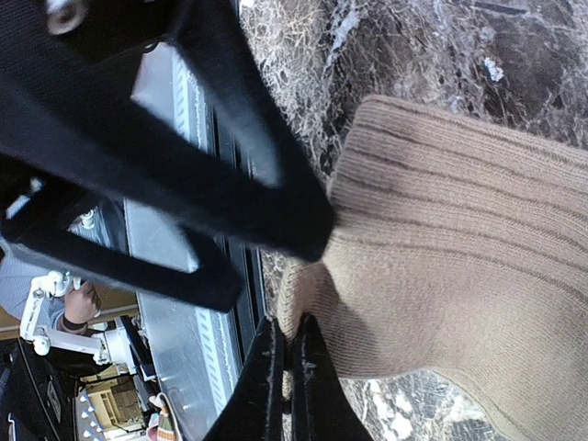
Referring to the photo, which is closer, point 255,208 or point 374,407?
point 255,208

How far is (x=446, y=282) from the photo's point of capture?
7.6 centimetres

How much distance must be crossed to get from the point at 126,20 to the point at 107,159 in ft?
0.117

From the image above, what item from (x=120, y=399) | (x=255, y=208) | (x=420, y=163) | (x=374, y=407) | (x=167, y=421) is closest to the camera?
(x=255, y=208)

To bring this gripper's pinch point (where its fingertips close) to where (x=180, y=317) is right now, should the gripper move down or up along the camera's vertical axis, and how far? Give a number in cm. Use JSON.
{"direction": "down", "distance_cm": 8.0}

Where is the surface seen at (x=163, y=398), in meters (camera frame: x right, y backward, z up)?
(-0.252, -0.554, -0.369)

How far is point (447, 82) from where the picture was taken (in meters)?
0.083

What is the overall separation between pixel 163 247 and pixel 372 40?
35.3cm

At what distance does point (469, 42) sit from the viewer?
0.243ft

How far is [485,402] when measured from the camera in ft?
0.233

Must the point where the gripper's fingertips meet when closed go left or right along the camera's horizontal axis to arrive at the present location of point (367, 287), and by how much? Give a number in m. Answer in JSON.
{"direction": "right", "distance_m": 0.020}

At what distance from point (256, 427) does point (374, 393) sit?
10.2 cm

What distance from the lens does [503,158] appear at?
0.065 m

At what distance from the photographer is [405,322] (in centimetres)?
8.1

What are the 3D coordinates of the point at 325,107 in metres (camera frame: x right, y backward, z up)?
(0.018, -0.128, 0.048)

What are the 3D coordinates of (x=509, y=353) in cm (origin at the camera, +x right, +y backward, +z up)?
(6.1, -6.5, -3.6)

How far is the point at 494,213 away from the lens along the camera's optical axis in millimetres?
67

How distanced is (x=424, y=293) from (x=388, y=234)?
0.020 m

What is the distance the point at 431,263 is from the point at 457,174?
24mm

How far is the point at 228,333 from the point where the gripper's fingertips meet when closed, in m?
0.173

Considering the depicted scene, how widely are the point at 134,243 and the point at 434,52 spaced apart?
0.569 m

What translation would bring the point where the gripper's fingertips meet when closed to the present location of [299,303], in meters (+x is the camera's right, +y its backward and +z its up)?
(0.003, 0.005, 0.010)

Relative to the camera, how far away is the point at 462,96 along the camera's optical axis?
0.080 m

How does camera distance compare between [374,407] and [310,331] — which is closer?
[310,331]

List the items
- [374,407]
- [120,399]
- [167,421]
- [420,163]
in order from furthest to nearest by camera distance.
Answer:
[120,399]
[167,421]
[374,407]
[420,163]

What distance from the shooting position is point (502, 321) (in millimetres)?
67

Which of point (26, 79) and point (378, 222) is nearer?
point (26, 79)
